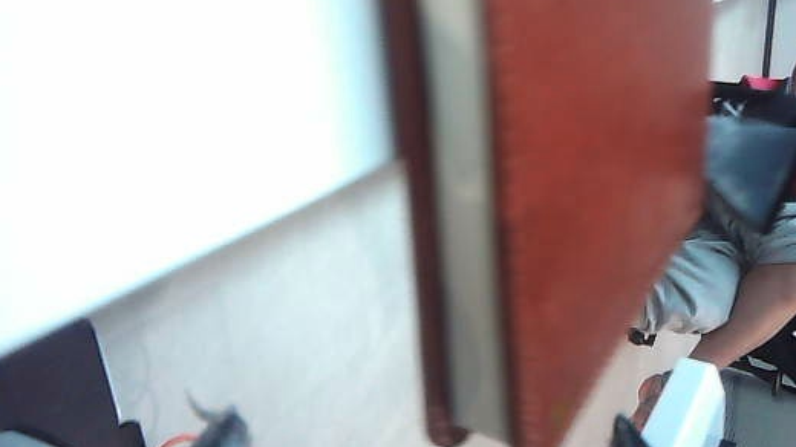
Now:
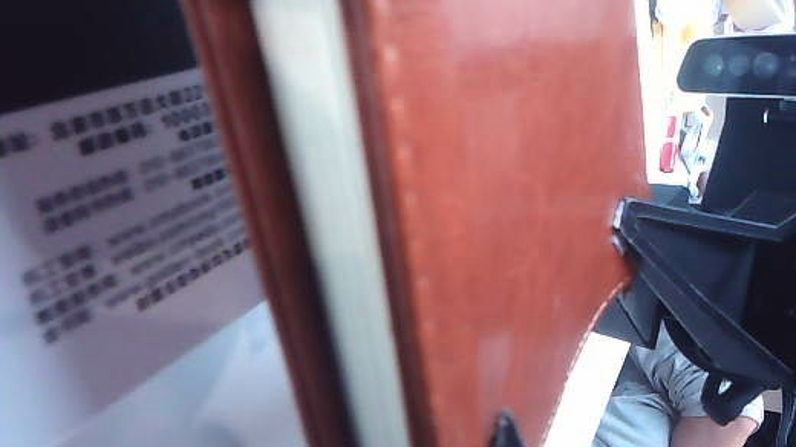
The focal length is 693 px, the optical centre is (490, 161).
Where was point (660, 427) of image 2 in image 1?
[730, 272]
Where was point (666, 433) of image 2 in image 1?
[736, 279]
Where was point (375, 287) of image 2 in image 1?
moved
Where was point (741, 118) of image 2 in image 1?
moved
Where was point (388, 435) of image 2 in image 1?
moved
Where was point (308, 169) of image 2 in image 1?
moved
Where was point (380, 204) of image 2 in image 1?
moved
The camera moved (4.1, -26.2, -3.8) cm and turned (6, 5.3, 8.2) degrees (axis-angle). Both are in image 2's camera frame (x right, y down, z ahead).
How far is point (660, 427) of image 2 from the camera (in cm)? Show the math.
Same point in image 1: (730, 272)
Lens distortion: small
Without the rotation = (730, 272) rotated by (-6, -5.3, -8.2) degrees = (683, 313)
Parallax in y = 313 - 427 = -114 px
Pixels from centre = 313 - 161 = 152 px
Depth = (focal length · move down - pixels from centre · move ahead) / parallax = (693 · (-26.2) - 152 · (-3.8)) / (-114) = (-18156.6 - (-577.6)) / (-114) = -17579 / (-114) = 154.2 cm
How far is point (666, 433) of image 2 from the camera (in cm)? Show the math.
Same point in image 1: (736, 279)
Lens distortion: small
Without the rotation = (736, 279) rotated by (-6, -5.3, -8.2) degrees = (689, 319)
Parallax in y = 319 - 433 = -114 px
Pixels from centre = 319 - 161 = 158 px
Depth = (focal length · move down - pixels from centre · move ahead) / parallax = (693 · (-26.2) - 158 · (-3.8)) / (-114) = (-18156.6 - (-600.4)) / (-114) = -17556.2 / (-114) = 154.0 cm
